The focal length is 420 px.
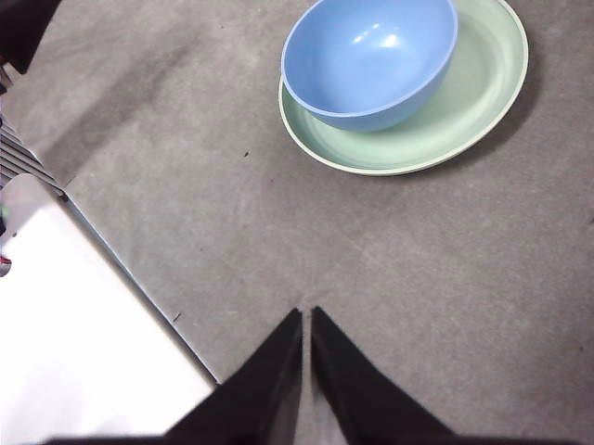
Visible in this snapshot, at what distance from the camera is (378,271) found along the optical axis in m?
0.307

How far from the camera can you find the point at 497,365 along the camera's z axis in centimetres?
26.0

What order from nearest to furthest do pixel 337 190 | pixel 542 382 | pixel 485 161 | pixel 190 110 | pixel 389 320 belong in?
pixel 542 382
pixel 389 320
pixel 485 161
pixel 337 190
pixel 190 110

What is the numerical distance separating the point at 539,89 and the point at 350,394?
1.068 ft

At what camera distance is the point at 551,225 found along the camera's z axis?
27.9cm

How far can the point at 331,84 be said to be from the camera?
37.5 centimetres

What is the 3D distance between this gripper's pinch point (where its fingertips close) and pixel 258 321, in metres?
0.209

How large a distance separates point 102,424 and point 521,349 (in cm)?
30.9

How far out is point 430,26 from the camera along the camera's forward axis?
33.8 centimetres

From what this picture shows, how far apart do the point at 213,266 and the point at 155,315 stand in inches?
2.50

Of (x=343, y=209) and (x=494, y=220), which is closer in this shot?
(x=494, y=220)

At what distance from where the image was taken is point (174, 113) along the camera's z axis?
0.443 metres

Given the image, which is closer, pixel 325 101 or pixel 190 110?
pixel 325 101

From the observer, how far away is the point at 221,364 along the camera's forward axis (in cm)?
31.9

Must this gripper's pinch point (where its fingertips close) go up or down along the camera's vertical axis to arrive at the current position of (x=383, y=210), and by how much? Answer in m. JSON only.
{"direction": "up", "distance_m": 0.038}

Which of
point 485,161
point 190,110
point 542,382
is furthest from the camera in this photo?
point 190,110

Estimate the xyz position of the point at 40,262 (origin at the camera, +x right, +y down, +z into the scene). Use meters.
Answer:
(-0.262, 0.041, 0.417)

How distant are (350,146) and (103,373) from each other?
278mm

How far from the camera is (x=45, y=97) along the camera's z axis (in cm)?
52.9

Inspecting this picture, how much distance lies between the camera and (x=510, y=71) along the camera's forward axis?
318 millimetres

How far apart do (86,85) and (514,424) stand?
54.8cm

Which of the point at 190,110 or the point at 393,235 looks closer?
the point at 393,235

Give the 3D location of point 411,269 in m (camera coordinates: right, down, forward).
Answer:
(0.077, 0.034, 0.300)

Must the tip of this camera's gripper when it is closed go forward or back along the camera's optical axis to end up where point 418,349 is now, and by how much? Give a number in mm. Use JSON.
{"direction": "forward", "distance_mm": 155}

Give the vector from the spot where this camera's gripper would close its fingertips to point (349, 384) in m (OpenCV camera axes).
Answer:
(0.008, 0.002, -0.043)

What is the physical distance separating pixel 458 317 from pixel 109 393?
0.274m

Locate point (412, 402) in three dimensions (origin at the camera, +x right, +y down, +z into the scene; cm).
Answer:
(1.9, 3.2, 7.5)
